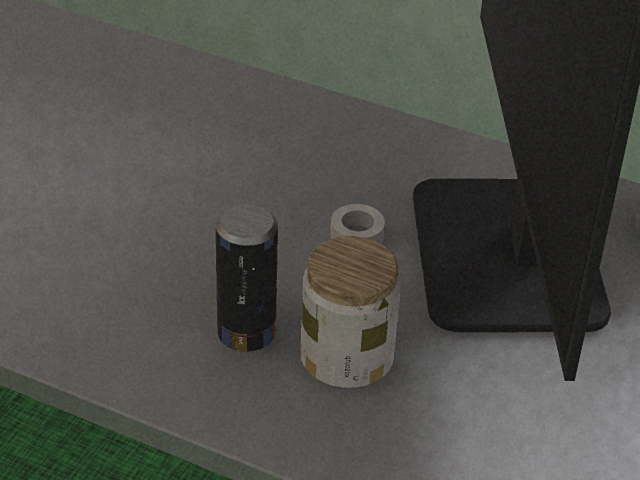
distance camera the monitor seen at 560,171
a. 0.54 meters
b. 4.80 meters
c. 2.31 meters
d. 1.11 meters
Answer: d
Is the spot at 50,287 less than 1 meter out from the lens?
a. Yes
b. No
Answer: b
I want to know how far the can seen at 246,277 is from the camera.
a. 0.66 meters
b. 1.20 meters
Answer: b
Okay, the spot at 503,191 versus the jar seen at 349,311: which one's closer to the camera?
a. the spot at 503,191
b. the jar seen at 349,311
Answer: b
What distance is the spot at 424,243 from the camera at?
a. 0.95 meters
b. 1.37 meters
Answer: b
I want to know how far the can seen at 246,277 is from the monitor seen at 560,171.
a. 0.85 meters
b. 1.47 meters
c. 0.49 meters
d. 0.28 meters
Answer: d
So how far away from us is the spot at 611,364 in this picture?
a. 0.46 meters
b. 0.90 meters
c. 0.64 meters
d. 1.26 meters
Answer: d
Say how far the spot at 423,254 is from the jar seen at 349,311.
a. 0.10 meters
b. 0.21 meters
c. 0.14 meters
d. 0.07 meters
Answer: b
